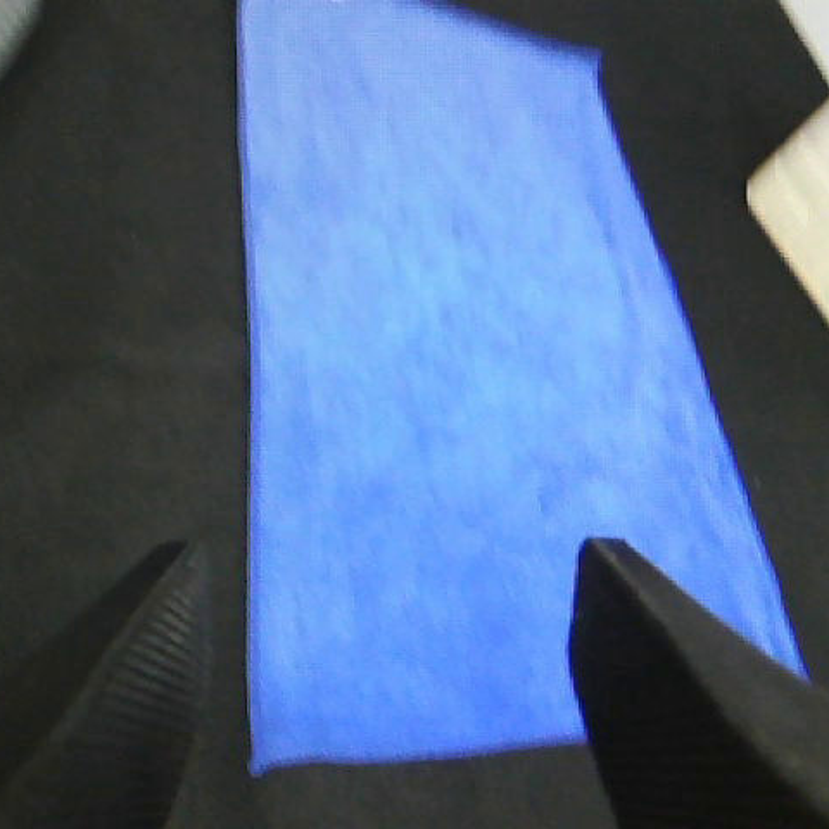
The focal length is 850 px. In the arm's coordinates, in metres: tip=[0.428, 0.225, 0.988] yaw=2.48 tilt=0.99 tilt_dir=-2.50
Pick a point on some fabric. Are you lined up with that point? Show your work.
Fabric: pixel (482, 398)
Spot straight below the gripper: (105, 805)
Offset right in the picture: about 0.174 m
Offset up in the picture: about 0.221 m
Picture right, in the arm's axes = (cos(yaw), sin(yaw)) = (cos(2.48), sin(2.48)) = (-0.789, 0.614)
Picture up, in the arm's axes = (-sin(yaw), cos(yaw)) = (-0.614, -0.789)
Move = offset right * picture right + offset up * picture up = 0.174 * (-0.789, 0.614) + 0.221 * (-0.614, -0.789) = (-0.273, -0.068) m
New position = tip + move = (0.428, 0.225) + (-0.273, -0.068) = (0.155, 0.157) m
Length of the move = sqrt((-0.273)^2 + (-0.068)^2) = 0.281 m
Lined up (within 0.02 m)? 0.281 >= 0.02, so no
